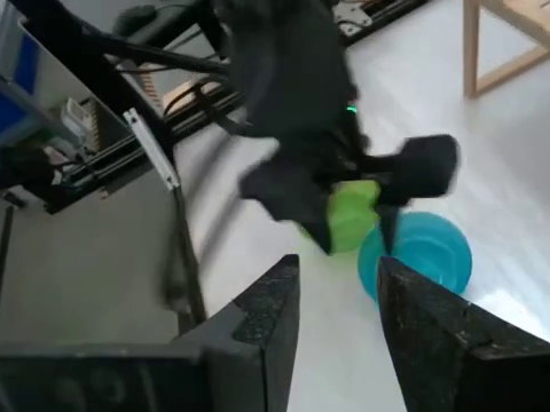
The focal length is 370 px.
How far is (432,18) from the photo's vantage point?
65.7cm

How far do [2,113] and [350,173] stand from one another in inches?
105.51

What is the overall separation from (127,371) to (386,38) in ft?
2.50

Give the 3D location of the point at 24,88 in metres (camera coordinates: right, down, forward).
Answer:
(-1.613, -0.760, 2.536)

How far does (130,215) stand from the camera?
7.399ft

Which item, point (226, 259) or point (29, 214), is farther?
point (29, 214)

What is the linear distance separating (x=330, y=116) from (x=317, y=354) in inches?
12.29

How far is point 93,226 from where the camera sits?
236.1 centimetres

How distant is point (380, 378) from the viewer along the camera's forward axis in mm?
397

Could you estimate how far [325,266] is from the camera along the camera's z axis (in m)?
0.50

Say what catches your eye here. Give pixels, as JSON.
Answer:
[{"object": "bowls", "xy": [354, 218]}]

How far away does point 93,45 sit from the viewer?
60.1 centimetres

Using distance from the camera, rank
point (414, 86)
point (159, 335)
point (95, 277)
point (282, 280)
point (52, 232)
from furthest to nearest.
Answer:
point (52, 232), point (95, 277), point (159, 335), point (414, 86), point (282, 280)

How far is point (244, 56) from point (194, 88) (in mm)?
648

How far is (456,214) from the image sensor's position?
1.492 ft

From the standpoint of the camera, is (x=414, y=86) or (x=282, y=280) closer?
(x=282, y=280)

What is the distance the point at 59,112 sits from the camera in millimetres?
2845

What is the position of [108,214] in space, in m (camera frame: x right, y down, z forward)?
(-1.013, 0.053, 2.359)
